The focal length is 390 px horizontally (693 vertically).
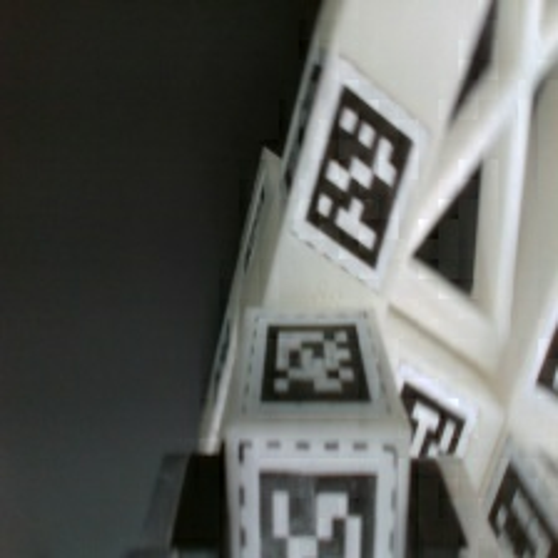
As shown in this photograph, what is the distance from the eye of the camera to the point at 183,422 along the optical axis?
0.700ft

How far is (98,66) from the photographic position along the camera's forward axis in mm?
177

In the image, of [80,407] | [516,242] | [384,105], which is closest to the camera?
[384,105]

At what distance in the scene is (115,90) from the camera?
180 millimetres

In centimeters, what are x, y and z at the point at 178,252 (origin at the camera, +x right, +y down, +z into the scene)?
(-5.2, -0.6, 19.6)

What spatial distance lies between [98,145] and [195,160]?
4.4 cm

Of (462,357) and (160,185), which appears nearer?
(462,357)

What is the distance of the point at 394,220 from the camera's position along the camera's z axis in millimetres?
97

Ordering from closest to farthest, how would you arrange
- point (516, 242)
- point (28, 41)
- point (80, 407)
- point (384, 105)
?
point (384, 105)
point (516, 242)
point (28, 41)
point (80, 407)

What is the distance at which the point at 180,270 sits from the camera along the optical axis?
0.198 meters

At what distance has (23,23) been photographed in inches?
6.77

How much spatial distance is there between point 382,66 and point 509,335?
0.200 ft

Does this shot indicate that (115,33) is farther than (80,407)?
No

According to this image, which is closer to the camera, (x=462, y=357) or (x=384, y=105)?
(x=384, y=105)

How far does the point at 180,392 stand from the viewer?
0.210 m

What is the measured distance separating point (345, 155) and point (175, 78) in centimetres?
11.4

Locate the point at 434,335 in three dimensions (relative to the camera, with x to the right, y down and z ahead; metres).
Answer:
(0.044, 0.010, 0.113)

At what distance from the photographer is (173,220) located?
7.59 inches

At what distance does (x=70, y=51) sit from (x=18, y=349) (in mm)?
90

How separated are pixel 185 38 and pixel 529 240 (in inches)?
5.61

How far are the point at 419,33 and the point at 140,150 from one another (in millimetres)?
137

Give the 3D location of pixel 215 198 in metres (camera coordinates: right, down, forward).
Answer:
(-0.033, -0.021, 0.192)

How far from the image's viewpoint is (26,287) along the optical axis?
193mm
